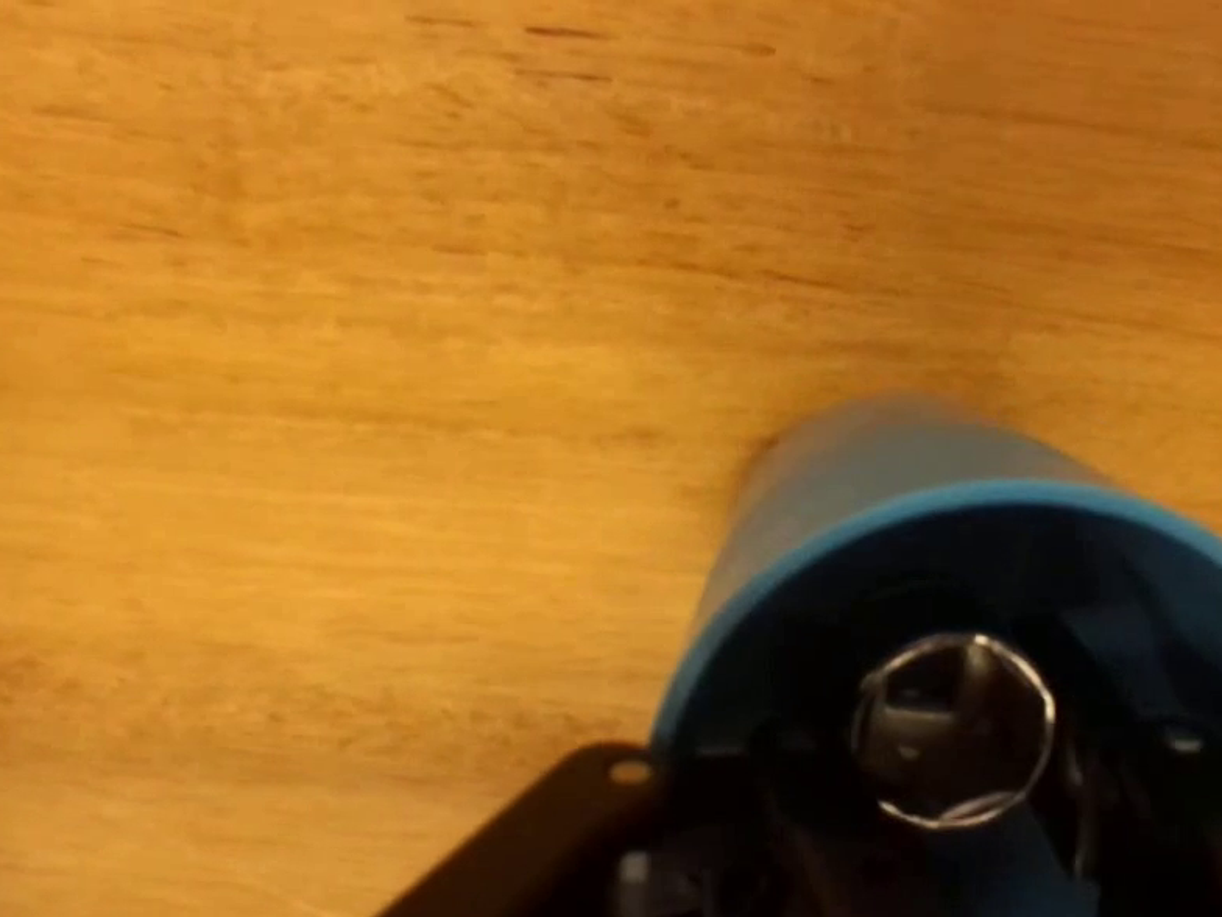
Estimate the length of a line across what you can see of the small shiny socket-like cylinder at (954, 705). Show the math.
Real size ≈ 2.6 cm
Opposite edges: (954, 633), (954, 828)
Size in pixels = 828 − 633 = 195 px
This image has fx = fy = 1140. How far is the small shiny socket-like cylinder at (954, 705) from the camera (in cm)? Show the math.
Distance from the camera = focal length × real size ÷ size in pixels = 1140 × 2.6 ÷ 195 = 15.2 cm
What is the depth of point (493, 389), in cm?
19.9
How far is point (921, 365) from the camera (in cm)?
20.1
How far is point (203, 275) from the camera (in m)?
0.19
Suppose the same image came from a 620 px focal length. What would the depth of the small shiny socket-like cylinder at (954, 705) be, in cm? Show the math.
Distance from the camera = focal length × real size ÷ size in pixels = 620 × 2.6 ÷ 195 = 8.3 cm
